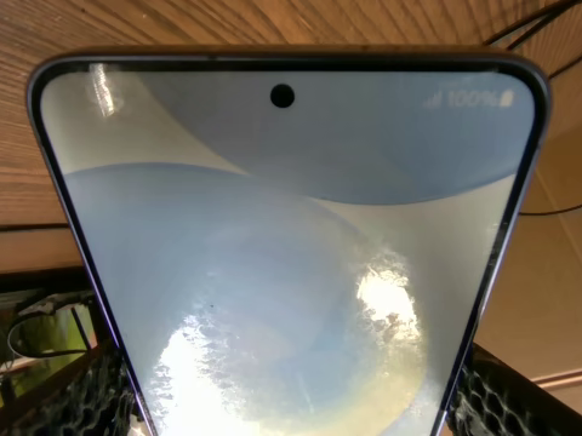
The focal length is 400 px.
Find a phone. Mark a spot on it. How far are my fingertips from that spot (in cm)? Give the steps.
Where the fingertips would meet: at (295, 357), depth ~ 9.5 cm
Phone: at (291, 183), depth ~ 6.7 cm
Ahead = object depth - fingertip depth = 6.7 - 9.5 = -2.8 cm
Right of the fingertips ~ 0.0 cm
Down from the fingertips ~ -4.0 cm
Straight-line distance = sqrt(ahead**2 + right**2 + down**2) = sqrt((-2.8)**2 + 0.0**2 + (-4.0)**2) = 4.9 cm
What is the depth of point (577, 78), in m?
0.438
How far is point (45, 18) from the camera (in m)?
0.137
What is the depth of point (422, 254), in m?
0.073
